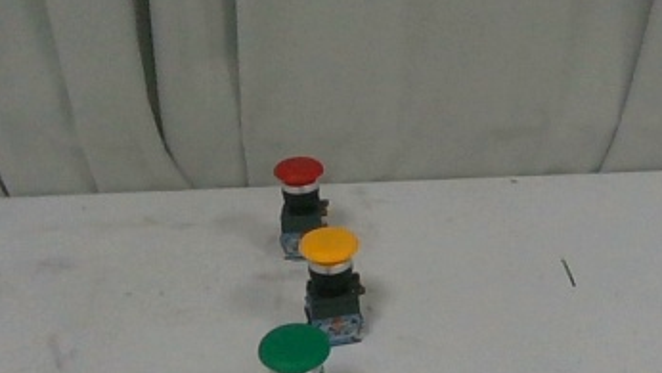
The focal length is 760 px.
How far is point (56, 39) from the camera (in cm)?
61.1
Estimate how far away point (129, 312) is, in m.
0.558
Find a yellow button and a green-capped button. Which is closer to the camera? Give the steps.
Yellow button: pixel (330, 245), depth ≈ 48.7 cm
Green-capped button: pixel (295, 351), depth ≈ 40.1 cm
Compare the depths: 40.1 < 48.7
Closer: green-capped button
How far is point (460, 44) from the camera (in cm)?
63.3
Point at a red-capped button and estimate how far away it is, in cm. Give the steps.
Pixel: (299, 173)
Edge pixels: (274, 172), (322, 172)
Apparent size = 322 - 274 = 48 px
Physical size ≈ 3.7 cm
Depth = focal length × physical size / apparent size = 760 × 3.7 / 48 = 58.6 cm
